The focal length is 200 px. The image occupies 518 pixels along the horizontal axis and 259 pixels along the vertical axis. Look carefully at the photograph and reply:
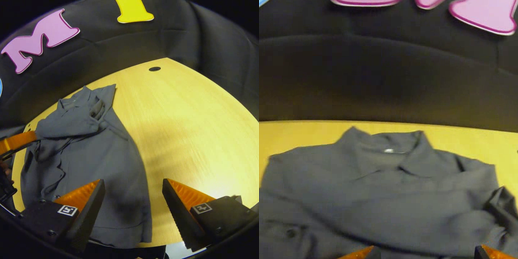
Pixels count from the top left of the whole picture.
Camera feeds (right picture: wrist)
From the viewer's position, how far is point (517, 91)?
0.43m

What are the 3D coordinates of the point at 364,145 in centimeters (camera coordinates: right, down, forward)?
(-5.1, 3.8, 42.1)

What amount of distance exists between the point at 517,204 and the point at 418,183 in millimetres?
203

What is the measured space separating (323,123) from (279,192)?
248 millimetres

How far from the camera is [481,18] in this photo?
0.29m

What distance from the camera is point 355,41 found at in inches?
13.51

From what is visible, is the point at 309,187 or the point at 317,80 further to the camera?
the point at 317,80

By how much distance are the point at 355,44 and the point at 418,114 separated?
260 mm

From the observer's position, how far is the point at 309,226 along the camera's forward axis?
239 mm

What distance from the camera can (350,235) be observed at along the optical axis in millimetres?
230

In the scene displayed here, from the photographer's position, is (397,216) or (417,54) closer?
(397,216)

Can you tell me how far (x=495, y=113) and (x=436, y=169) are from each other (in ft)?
0.94

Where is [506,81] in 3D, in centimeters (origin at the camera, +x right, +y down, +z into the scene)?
(27.6, -14.6, 40.8)

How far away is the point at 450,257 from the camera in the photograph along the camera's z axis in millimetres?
194

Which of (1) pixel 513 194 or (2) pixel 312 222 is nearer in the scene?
(2) pixel 312 222

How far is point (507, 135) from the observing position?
540mm

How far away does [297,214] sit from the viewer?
0.837 feet
